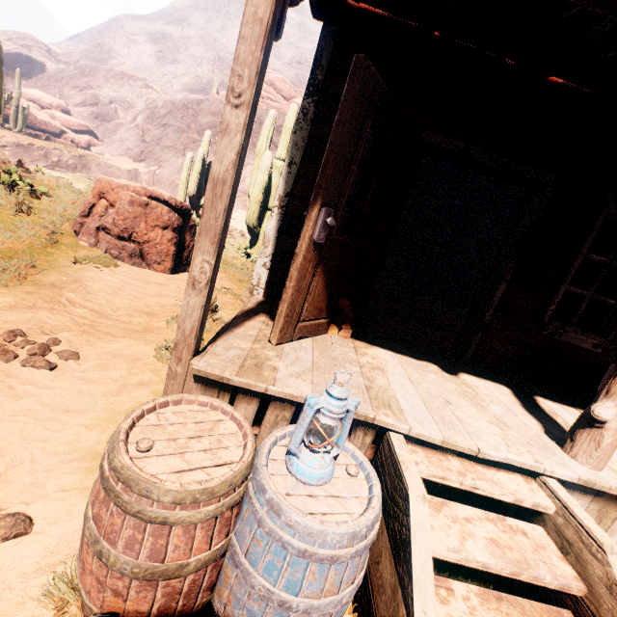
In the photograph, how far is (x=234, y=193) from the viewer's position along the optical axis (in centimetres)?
190

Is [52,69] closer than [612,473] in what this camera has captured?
No

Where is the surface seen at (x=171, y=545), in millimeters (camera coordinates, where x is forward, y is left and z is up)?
(1159, 516, -889)

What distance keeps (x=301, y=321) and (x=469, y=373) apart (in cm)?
216

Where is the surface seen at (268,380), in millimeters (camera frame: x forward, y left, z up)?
(2072, 269, -482)

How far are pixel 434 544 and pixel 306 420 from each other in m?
1.11

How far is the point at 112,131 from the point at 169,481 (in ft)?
201

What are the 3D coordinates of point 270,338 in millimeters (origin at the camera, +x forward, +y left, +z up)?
(2645, 326, -260)

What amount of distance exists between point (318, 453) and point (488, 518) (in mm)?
1418

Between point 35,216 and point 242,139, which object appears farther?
point 35,216

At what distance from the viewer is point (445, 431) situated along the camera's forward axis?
2.19 m

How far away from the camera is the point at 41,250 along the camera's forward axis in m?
5.15

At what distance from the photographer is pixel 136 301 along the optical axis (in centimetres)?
480

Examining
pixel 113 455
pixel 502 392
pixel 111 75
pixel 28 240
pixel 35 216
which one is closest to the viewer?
pixel 113 455

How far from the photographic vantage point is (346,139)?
225 cm

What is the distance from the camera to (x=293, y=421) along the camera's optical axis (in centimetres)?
235

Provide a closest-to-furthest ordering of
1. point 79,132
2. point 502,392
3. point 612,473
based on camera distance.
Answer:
point 612,473
point 502,392
point 79,132

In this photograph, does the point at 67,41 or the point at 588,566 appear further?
the point at 67,41

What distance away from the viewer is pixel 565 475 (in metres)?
2.14

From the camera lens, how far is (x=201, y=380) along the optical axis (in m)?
2.10

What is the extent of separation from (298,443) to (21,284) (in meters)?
4.78

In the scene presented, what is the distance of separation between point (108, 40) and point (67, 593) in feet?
310

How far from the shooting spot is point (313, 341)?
2.98 m
